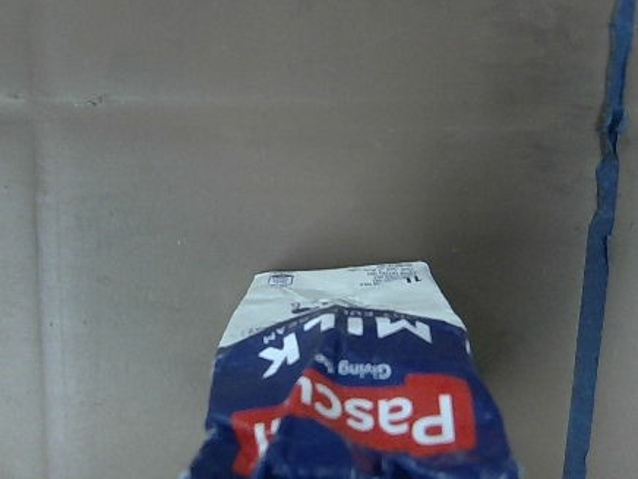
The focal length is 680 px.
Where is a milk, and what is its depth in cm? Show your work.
Position in the image: (348, 381)
Opposite edges: (201, 446), (509, 446)
Span in pixels = 509 - 201 = 308 px
Actual span ≈ 5.9 cm
Distance = focal length · actual span / span in pixels = 680 · 5.9 / 308 = 13.0 cm
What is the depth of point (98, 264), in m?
0.30
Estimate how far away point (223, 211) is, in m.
0.29
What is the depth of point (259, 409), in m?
0.15
